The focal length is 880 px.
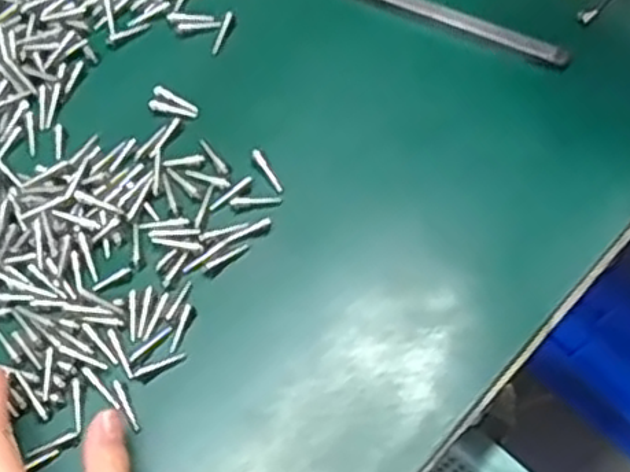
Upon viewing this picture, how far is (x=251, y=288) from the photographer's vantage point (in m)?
0.408

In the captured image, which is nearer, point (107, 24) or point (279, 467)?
point (279, 467)

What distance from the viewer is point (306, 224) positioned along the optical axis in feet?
1.383

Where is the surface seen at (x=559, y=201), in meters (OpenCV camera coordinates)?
(0.115, -0.016, 0.441)

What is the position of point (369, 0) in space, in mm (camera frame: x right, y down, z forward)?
(26, -119, 468)

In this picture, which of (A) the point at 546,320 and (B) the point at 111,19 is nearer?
(A) the point at 546,320

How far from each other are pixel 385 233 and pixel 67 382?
0.162m

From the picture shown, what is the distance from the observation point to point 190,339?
0.396 meters

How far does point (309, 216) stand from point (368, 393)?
0.293 ft

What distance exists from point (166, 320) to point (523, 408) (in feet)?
2.735

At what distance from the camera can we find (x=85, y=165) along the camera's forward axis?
422 millimetres

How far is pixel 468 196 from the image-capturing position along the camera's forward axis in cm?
43.2

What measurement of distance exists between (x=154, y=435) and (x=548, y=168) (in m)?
0.230

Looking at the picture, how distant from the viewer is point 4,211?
41.1cm

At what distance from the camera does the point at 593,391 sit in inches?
41.57

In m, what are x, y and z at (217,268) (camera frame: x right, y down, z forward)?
(-0.046, 0.015, 0.409)

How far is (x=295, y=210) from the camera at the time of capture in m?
0.423

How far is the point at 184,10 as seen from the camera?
0.471 m

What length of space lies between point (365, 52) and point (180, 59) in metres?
0.094

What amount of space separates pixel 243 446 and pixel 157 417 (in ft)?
0.134
